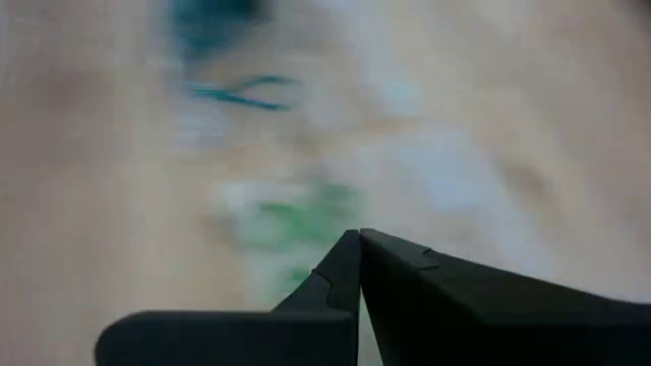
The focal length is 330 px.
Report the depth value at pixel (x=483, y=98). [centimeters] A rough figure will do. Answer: Estimated at 22cm.
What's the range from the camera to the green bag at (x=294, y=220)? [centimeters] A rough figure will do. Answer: Somewhere near 18cm.
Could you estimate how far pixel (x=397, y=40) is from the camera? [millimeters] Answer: It's 240mm away.
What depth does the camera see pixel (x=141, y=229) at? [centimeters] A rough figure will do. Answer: That's 17cm.
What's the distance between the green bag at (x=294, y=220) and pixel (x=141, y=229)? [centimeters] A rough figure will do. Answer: Straight line: 8cm.
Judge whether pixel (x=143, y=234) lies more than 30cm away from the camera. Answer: No
